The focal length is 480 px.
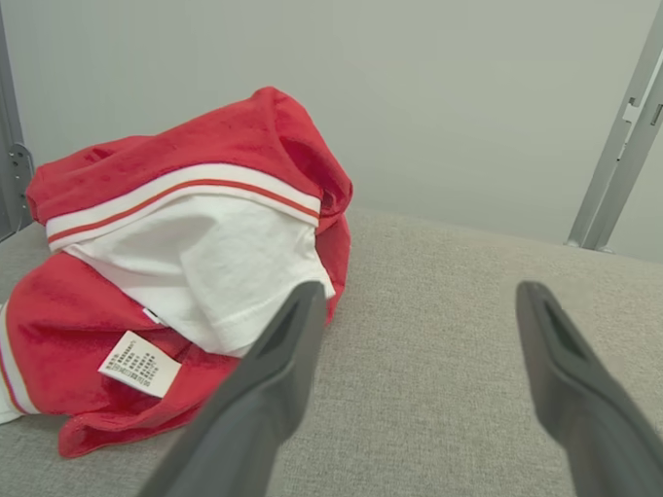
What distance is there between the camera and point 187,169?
25.1 cm

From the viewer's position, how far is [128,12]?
75.8 centimetres

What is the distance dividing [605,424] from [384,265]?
33.7cm

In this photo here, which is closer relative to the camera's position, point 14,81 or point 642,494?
point 642,494

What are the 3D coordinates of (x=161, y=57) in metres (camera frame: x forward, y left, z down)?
(0.782, 0.256, -0.292)

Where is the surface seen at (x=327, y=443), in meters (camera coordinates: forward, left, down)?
(0.245, 0.002, 0.101)

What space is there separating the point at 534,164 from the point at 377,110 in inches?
10.95

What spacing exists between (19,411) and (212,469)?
0.732 feet

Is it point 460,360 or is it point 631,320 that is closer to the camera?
point 460,360

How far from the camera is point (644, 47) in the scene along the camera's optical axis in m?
0.659

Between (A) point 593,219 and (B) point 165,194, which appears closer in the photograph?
(B) point 165,194

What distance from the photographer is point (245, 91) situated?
0.786 m

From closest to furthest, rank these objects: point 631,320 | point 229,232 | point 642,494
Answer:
point 642,494, point 229,232, point 631,320

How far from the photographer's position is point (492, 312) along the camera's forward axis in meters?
0.351

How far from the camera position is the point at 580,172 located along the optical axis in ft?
2.494

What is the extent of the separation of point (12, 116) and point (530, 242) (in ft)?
2.758

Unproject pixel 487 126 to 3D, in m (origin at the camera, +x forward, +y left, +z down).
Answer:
(0.751, -0.252, -0.198)

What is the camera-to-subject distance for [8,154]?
86.2 centimetres

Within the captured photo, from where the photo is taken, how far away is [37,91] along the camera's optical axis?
0.838m

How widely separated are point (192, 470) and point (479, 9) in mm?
757

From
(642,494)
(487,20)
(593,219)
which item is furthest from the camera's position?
(593,219)

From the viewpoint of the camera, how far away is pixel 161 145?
263 mm

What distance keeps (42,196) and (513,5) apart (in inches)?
25.88
